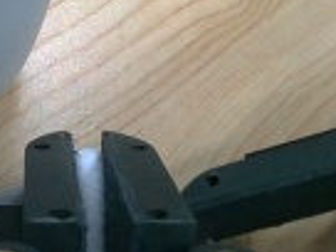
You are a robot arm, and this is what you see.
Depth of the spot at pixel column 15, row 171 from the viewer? 19.4 cm
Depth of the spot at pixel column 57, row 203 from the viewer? 8.4 cm
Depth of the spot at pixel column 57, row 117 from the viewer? 21.4 cm
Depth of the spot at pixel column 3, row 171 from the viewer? 19.2 cm
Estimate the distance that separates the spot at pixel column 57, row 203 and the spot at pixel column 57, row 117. 13.4 cm
